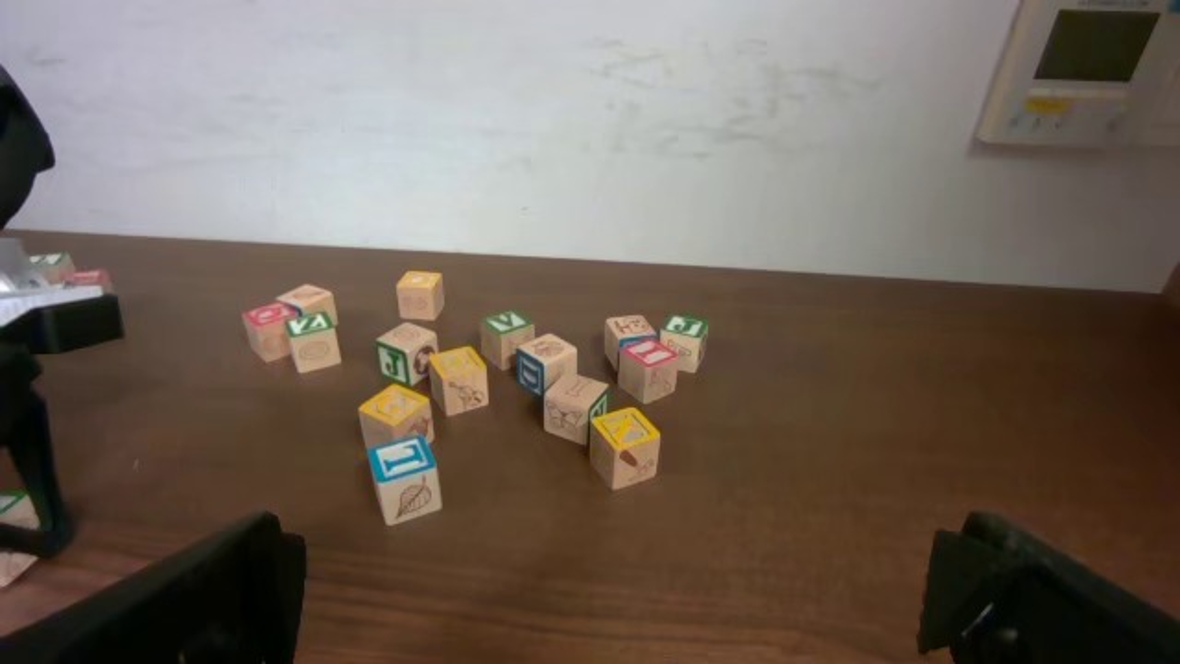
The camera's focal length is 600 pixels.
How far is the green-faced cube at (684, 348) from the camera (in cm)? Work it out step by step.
True size ≈ 4.0 cm
Endpoints: (684, 316), (684, 369)
Size in the image = 369 − 316 = 53 px
Depth = focal length × true size / size in the image = 600 × 4.0 / 53 = 45.3 cm
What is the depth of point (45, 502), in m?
0.275
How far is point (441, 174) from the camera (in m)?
0.590
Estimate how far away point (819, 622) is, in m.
0.270
